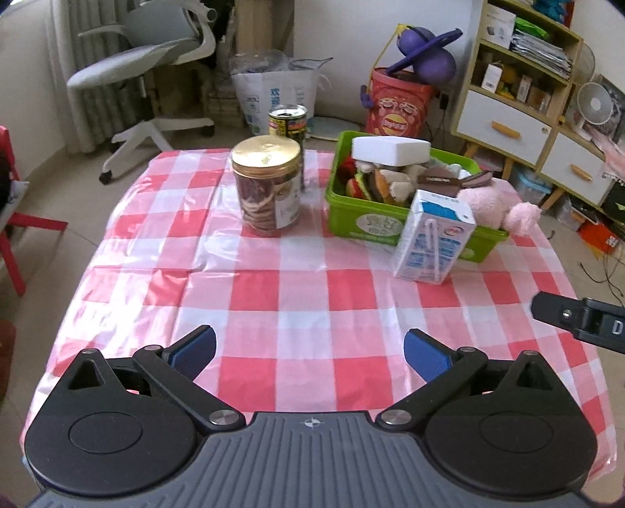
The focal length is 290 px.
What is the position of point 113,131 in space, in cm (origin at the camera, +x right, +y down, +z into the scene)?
(-106.1, -70.6, 117.3)

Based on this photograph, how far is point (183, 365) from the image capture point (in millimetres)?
101

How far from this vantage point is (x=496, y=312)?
31.4cm

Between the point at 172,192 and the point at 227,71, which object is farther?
the point at 227,71

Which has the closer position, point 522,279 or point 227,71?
point 522,279

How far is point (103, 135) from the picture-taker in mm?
1135

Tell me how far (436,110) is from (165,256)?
119.2cm

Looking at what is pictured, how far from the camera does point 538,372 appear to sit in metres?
0.069

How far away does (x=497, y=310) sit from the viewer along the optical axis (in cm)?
31.6

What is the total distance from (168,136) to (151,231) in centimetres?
111.7

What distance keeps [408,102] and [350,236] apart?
86.0 centimetres

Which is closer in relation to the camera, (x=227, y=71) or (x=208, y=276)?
(x=208, y=276)

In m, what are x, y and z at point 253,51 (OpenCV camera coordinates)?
(-0.233, -0.841, 0.920)

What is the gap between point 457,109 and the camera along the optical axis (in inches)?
33.81

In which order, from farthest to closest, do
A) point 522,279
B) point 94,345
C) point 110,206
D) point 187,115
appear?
point 187,115
point 110,206
point 522,279
point 94,345

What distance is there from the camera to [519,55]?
1.931 ft

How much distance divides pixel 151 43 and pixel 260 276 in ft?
4.050

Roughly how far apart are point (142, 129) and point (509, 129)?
1.452 metres

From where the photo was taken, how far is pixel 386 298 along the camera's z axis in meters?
0.321

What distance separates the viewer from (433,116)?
107.0 cm

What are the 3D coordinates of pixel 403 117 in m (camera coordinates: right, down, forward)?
(0.351, -0.564, 0.987)

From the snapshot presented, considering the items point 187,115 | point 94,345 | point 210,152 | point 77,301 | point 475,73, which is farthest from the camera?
point 187,115

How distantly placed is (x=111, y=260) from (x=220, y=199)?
188mm
